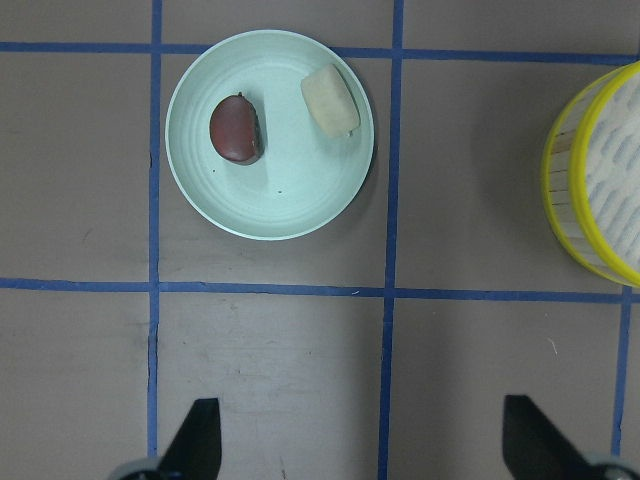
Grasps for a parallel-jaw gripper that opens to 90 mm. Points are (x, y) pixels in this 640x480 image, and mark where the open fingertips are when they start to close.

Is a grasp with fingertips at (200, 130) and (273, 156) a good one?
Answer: Yes

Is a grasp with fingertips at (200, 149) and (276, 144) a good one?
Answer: Yes

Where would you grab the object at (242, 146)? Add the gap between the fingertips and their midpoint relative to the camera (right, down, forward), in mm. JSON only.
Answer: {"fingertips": [[205, 131], [269, 129]], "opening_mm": 63, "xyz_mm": [-85, -107, 454]}

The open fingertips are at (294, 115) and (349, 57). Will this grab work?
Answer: Yes

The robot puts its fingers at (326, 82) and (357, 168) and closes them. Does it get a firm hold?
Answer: No

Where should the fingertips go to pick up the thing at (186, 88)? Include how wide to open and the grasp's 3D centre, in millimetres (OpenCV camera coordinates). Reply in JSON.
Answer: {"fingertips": [[298, 118], [360, 70]], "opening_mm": 77, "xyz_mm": [5, -142, 455]}

